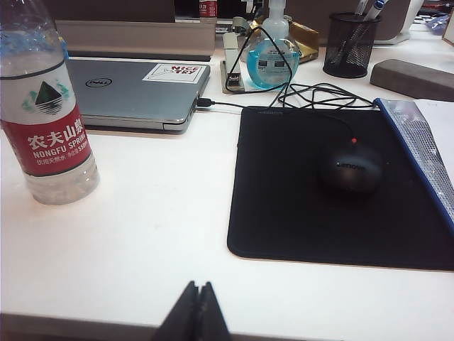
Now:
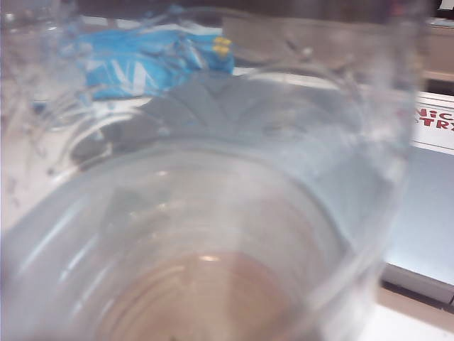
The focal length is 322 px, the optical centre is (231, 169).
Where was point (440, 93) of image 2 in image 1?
[202, 61]
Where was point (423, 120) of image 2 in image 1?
[177, 71]
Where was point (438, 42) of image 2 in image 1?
[200, 31]
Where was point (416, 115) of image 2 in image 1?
[174, 69]
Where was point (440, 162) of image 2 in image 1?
[176, 86]
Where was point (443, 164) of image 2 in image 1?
[177, 86]
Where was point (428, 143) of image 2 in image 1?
[174, 79]
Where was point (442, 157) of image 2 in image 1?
[178, 84]
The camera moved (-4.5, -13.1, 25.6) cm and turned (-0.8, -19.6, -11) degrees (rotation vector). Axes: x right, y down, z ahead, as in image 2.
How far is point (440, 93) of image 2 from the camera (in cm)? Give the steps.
In image 1: (202, 61)
Lens distortion: small
With the camera's turn undone = (202, 61) rotated by (0.8, 19.6, 11) degrees = (337, 59)
Shift in x = 337 - 440 = -103 px
Pixels from centre = 337 - 231 = 106 px
Depth = (focal length * move right - pixels from centre * move ahead) / shift = (322 * (-4.5) - 106 * 25.6) / (-103) = (-1449 - 2713.6) / (-103) = -4162.6 / (-103) = 40.4 cm
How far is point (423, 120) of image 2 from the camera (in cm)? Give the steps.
In image 1: (177, 71)
Lens distortion: small
With the camera's turn undone = (177, 71) rotated by (0.8, 19.6, 11) degrees = (308, 67)
Shift in x = 308 - 423 = -115 px
Pixels from centre = 308 - 231 = 77 px
Depth = (focal length * move right - pixels from centre * move ahead) / shift = (322 * (-4.5) - 77 * 25.6) / (-115) = (-1449 - 1971.2) / (-115) = -3420.2 / (-115) = 29.7 cm
